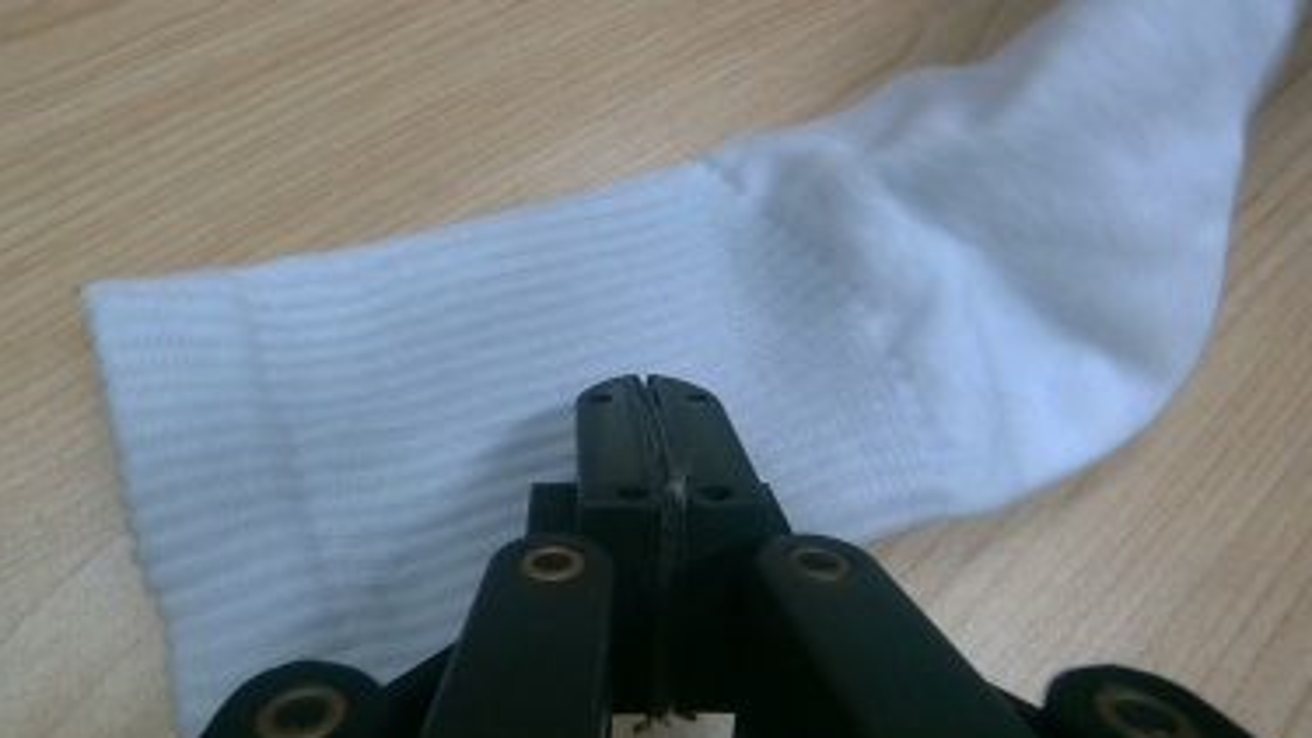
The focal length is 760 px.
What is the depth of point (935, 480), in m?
0.11
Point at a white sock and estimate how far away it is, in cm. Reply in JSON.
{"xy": [530, 403], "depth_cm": 11.7}
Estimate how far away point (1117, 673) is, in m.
0.06
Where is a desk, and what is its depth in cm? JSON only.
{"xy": [92, 141], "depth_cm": 12.8}
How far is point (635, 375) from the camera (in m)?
0.11
